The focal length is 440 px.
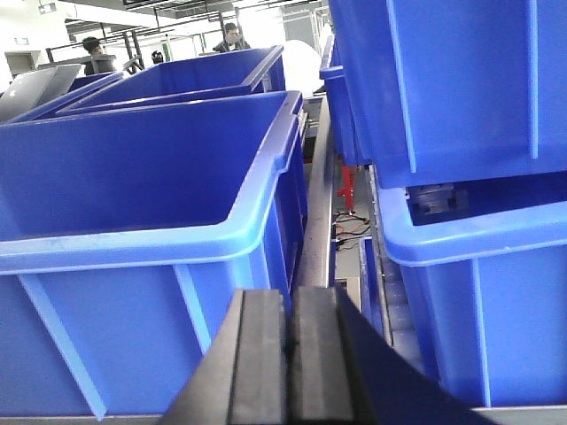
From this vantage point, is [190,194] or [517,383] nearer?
[517,383]

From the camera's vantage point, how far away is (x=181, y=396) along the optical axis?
0.245ft

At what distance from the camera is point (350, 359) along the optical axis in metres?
0.081

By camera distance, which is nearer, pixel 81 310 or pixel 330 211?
pixel 81 310

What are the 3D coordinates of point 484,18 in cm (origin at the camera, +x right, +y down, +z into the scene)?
(10.4, -9.4, 22.9)

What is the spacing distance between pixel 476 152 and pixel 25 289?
0.284m

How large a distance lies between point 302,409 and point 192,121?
0.517 meters

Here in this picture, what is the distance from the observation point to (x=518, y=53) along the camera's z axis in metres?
0.234

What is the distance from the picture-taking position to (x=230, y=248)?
23.8 centimetres

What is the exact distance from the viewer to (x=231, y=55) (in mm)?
1108

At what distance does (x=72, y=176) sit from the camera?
0.630 meters

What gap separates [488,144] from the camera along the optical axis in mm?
261

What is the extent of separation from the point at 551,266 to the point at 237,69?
966mm

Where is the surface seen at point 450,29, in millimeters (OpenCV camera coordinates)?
(89, -90, 235)

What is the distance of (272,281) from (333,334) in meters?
0.248

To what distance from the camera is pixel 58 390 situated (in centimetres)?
32.7

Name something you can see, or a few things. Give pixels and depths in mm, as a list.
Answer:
- stacked crate (461, 80): 247 mm
- blue crate (151, 177): 620 mm

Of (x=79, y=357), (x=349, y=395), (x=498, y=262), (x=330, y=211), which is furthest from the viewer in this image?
(x=330, y=211)
